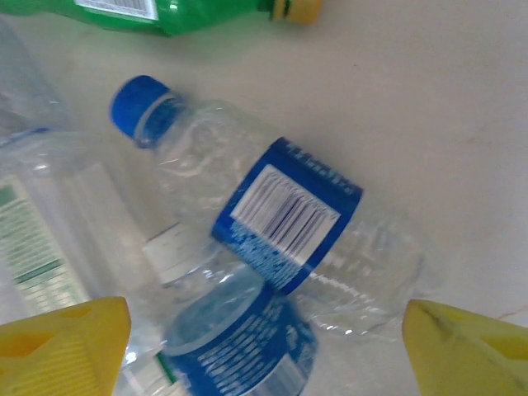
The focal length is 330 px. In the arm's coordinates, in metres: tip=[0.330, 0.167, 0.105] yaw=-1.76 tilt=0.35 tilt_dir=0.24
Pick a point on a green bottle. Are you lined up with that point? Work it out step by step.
Green bottle: pixel (163, 16)
Where the gripper would land: (279, 272)
Offset right in the image ≈ -0.046 m
Offset up in the image ≈ 0.099 m
Image right, in the arm's axes = (cos(yaw), sin(yaw)) = (cos(-1.76), sin(-1.76)) = (-0.188, -0.982)
Image up, in the arm's axes = (-sin(yaw), cos(yaw)) = (0.982, -0.188)
Move = offset right · image right + offset up · image up = -0.046 · (-0.188, -0.982) + 0.099 · (0.982, -0.188) = (0.106, 0.027) m
New position = tip + move = (0.330, 0.167) + (0.106, 0.027) = (0.436, 0.194) m
Distance to move = √(0.106² + 0.027²) = 0.109 m
Lined up (within 0.02 m)? 0.109 ≥ 0.02, so no
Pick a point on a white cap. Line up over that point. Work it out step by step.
White cap: pixel (180, 249)
Where the gripper would land: (279, 272)
Offset right in the image ≈ -0.044 m
Offset up in the image ≈ 0.004 m
Image right, in the arm's axes = (cos(yaw), sin(yaw)) = (cos(-1.76), sin(-1.76)) = (-0.188, -0.982)
Image up, in the arm's axes = (-sin(yaw), cos(yaw)) = (0.982, -0.188)
Move = offset right · image right + offset up · image up = -0.044 · (-0.188, -0.982) + 0.004 · (0.982, -0.188) = (0.012, 0.042) m
New position = tip + move = (0.330, 0.167) + (0.012, 0.042) = (0.342, 0.209) m
Distance to move = √(0.012² + 0.042²) = 0.044 m
Lined up already (within 0.02 m)? 0.044 ≥ 0.02, so no
